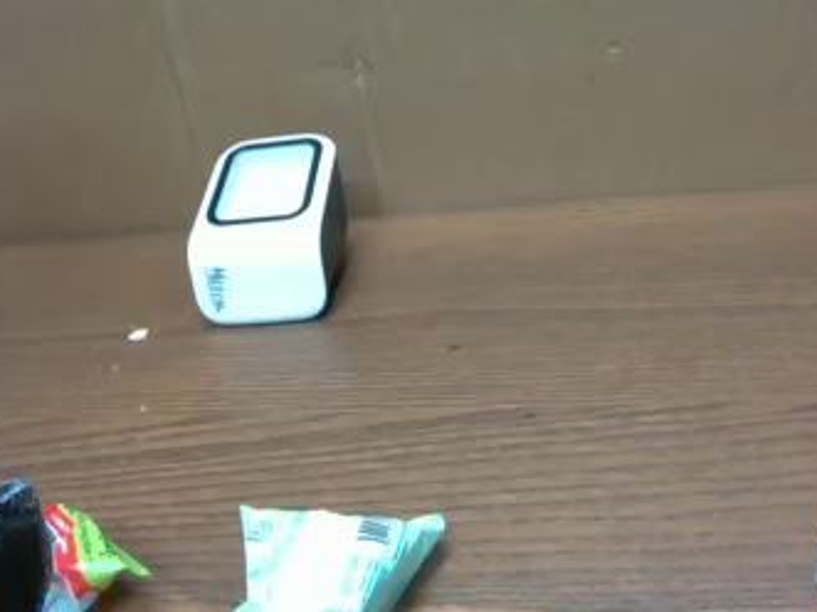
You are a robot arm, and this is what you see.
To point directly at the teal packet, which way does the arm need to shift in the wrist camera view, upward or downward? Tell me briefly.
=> Down, as the camera sees it.
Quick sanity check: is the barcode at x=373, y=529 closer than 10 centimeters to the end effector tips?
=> no
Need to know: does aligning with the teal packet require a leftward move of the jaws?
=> yes
